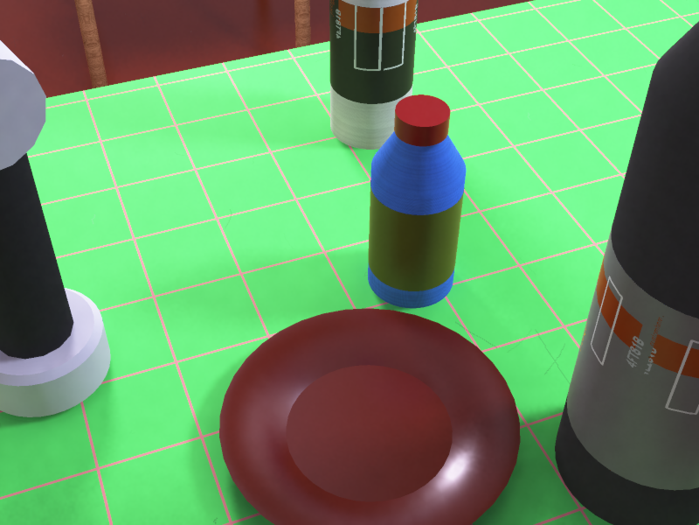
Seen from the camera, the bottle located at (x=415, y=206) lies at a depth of 0.542 meters.
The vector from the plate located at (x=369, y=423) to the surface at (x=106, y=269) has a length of 0.206 meters.
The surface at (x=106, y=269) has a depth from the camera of 0.621 meters.
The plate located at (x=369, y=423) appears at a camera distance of 0.531 meters.
